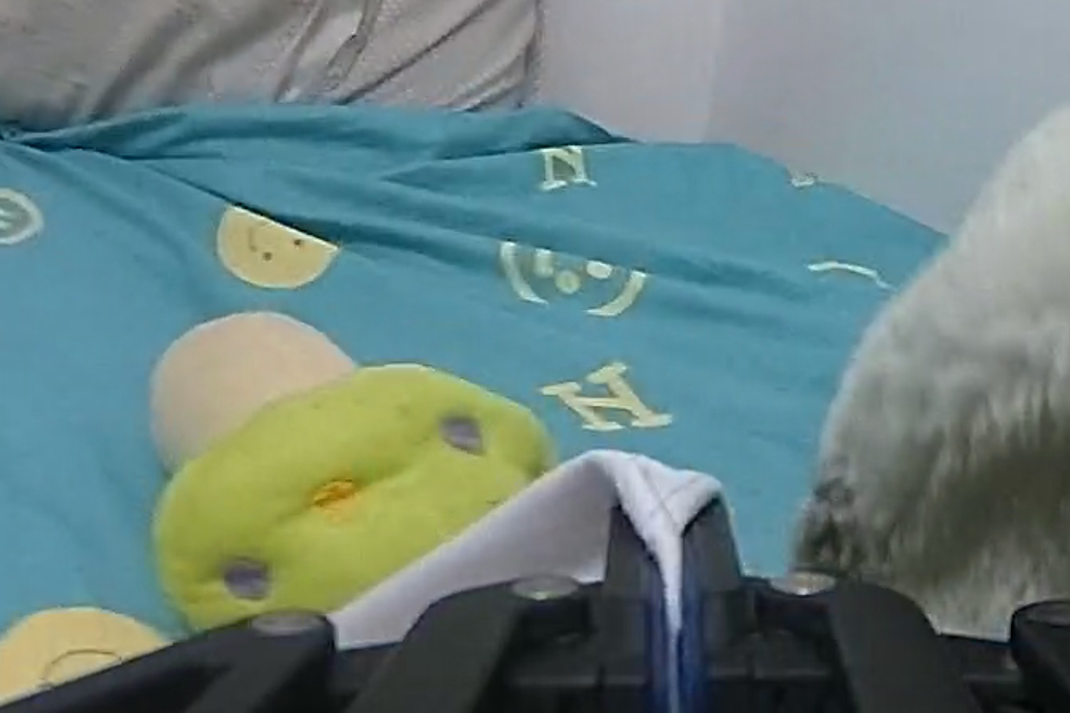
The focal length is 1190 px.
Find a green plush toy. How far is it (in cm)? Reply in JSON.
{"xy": [317, 474], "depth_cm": 34.8}
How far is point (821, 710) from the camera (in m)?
0.09
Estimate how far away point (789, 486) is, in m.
0.50
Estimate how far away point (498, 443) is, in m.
0.38
